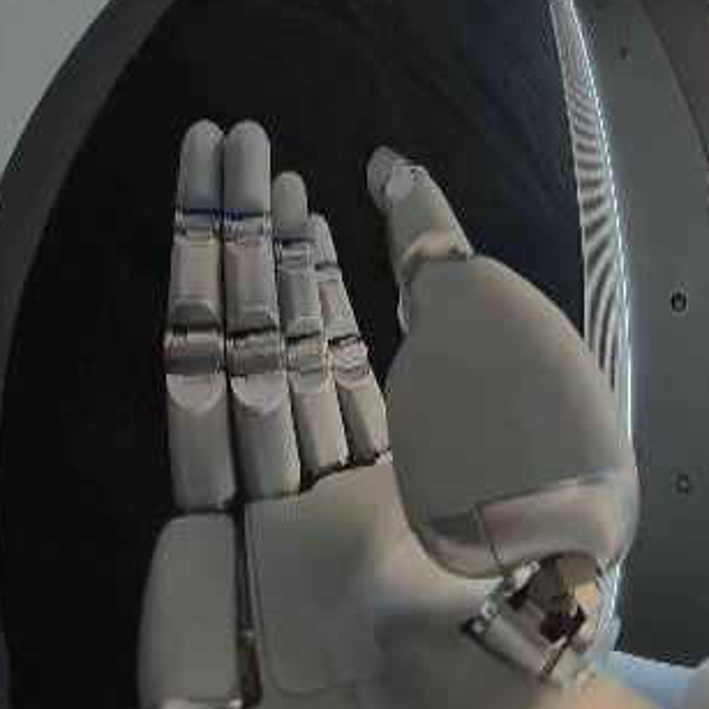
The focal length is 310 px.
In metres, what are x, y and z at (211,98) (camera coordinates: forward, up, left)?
(0.510, 0.395, 0.308)

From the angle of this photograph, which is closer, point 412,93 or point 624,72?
point 412,93

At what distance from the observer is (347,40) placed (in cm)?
66.3

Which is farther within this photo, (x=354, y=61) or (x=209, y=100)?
(x=354, y=61)

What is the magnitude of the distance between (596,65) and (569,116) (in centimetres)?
48.2

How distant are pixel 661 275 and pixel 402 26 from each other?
1358 mm

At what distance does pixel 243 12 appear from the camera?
533mm

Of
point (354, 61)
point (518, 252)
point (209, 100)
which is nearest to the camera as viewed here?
point (209, 100)

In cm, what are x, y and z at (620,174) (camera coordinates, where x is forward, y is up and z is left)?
(109.9, 69.4, -136.4)

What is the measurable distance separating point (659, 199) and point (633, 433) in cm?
88.5

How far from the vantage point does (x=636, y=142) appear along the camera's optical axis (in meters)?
1.00

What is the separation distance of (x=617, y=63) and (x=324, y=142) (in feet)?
6.41

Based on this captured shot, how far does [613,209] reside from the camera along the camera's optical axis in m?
1.12

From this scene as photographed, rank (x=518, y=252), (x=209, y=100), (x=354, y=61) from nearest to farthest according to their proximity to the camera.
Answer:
1. (x=209, y=100)
2. (x=354, y=61)
3. (x=518, y=252)

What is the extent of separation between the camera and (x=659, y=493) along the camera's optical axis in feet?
2.74

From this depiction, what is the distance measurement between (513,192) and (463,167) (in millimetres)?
260

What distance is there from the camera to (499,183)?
0.91m

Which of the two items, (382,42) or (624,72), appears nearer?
(382,42)

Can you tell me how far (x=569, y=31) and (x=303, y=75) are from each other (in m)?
2.19

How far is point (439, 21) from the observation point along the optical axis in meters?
0.84

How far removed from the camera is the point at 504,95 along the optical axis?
0.97 meters

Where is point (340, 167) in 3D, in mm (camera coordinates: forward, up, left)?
(654, 337, 39)

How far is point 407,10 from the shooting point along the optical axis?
77.0 centimetres
